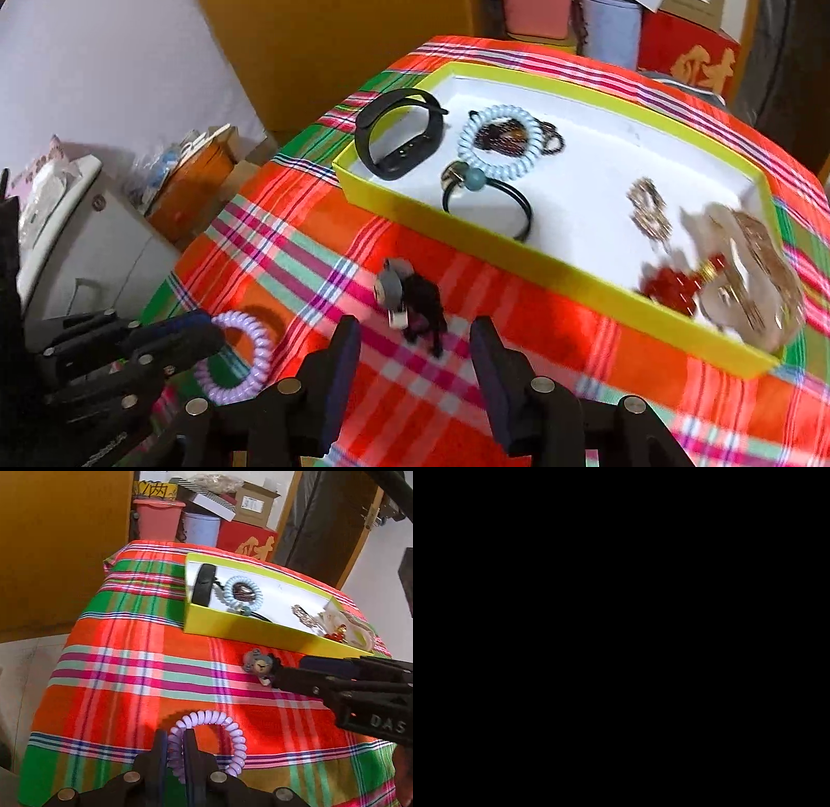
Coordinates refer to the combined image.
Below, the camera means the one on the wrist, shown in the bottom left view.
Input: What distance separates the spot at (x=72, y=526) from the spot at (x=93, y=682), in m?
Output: 0.638 metres.
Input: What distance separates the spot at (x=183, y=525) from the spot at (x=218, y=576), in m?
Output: 0.783 metres.
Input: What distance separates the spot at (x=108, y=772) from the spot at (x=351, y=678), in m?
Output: 0.200 metres.
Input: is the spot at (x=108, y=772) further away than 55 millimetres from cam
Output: Yes.
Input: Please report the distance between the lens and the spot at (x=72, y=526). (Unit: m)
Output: 0.512 metres.
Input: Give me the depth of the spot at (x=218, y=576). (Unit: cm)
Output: 32.3 centimetres.
